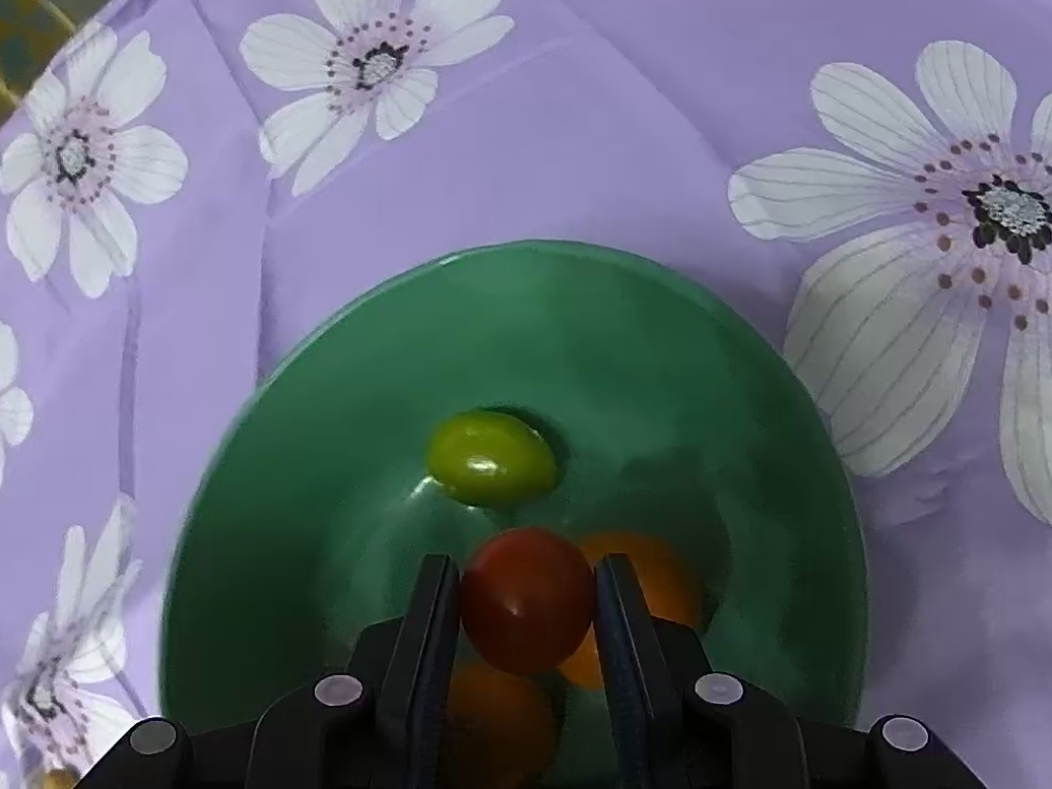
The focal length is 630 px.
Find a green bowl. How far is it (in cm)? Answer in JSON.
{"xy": [505, 331], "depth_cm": 19.8}
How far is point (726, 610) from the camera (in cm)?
16.6
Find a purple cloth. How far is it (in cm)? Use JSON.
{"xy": [860, 42], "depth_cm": 26.5}
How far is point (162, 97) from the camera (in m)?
0.427
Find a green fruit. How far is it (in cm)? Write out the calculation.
Pixel: (487, 459)
Endpoints: (426, 458), (554, 458)
Span in the image = 554 - 426 = 128 px
True span ≈ 4.5 cm
Distance = focal length · true span / span in the image = 630 · 4.5 / 128 = 22.1 cm
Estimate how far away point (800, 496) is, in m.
0.132
